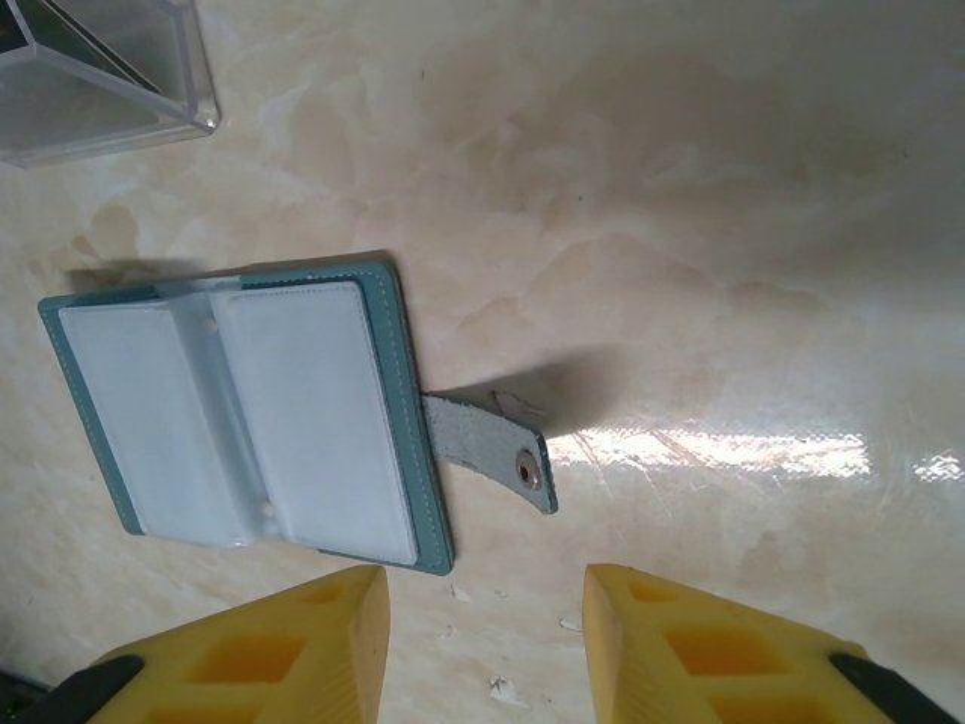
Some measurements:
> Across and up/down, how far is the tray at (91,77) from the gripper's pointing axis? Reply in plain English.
It's 3.7 in to the left and 2.9 in up.
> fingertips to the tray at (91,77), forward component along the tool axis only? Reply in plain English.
Around 3.4 in forward.
